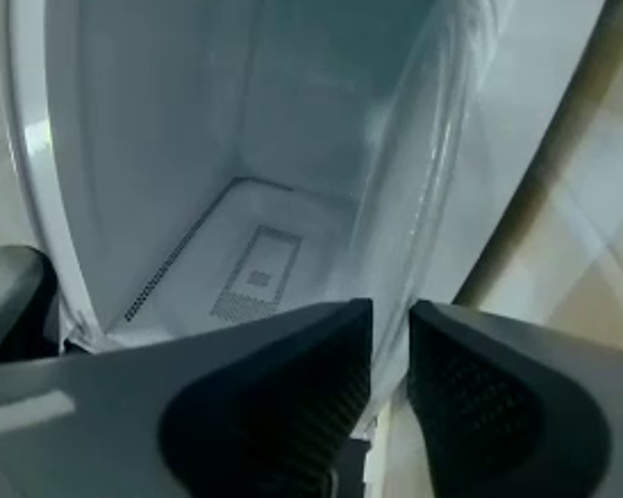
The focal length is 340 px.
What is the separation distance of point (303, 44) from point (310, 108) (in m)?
0.072

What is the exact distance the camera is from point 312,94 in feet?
1.141

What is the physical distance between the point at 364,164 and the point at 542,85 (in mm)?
307

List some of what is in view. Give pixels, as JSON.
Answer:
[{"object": "clear glass turntable plate", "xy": [442, 130]}]

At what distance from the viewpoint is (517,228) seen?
0.144 metres

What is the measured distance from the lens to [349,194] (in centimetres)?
43.3

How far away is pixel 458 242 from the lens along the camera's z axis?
0.149 meters

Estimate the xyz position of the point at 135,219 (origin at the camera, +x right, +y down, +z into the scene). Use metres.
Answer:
(-0.129, -0.016, 0.255)

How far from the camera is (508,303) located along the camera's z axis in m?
0.149

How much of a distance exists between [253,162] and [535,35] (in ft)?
1.231

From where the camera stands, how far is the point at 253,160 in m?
0.423

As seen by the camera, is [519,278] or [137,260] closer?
[519,278]

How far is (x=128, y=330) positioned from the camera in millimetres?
271

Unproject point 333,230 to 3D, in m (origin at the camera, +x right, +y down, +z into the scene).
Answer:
(0.026, -0.022, 0.430)

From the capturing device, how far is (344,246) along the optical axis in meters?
0.413

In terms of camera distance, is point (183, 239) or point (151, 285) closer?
point (151, 285)

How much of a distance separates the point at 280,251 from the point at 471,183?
0.300 meters

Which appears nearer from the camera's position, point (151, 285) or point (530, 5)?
point (530, 5)
